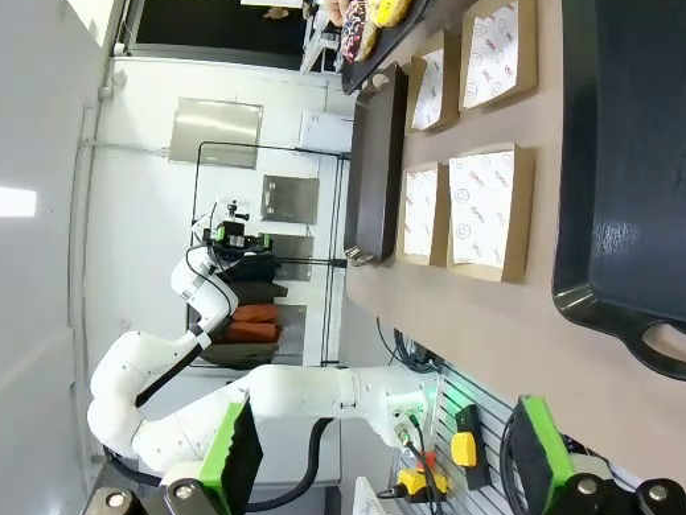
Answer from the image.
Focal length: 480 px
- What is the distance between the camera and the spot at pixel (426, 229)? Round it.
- 0.7 m
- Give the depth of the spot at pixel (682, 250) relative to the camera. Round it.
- 0.3 m
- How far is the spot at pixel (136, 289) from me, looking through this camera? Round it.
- 4.1 m
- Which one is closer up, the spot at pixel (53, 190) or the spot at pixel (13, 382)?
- The spot at pixel (13, 382)
